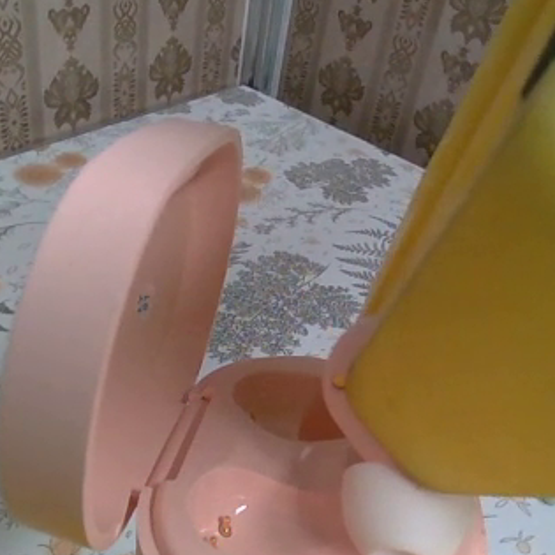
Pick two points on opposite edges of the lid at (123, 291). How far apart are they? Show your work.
Physical span ≈ 4.5 cm
Endpoints: (47, 531), (178, 121)
Apparent span = √((178 - 47)² + (531 - 121)²) = 430 px
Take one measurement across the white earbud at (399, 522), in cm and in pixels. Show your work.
Physical span ≈ 1.4 cm
Endpoints: (343, 502), (461, 544)
Apparent span = √((461 - 343)² + (544 - 502)²) = 125 px
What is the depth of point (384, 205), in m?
0.682
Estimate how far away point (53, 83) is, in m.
0.673
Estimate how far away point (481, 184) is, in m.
0.045
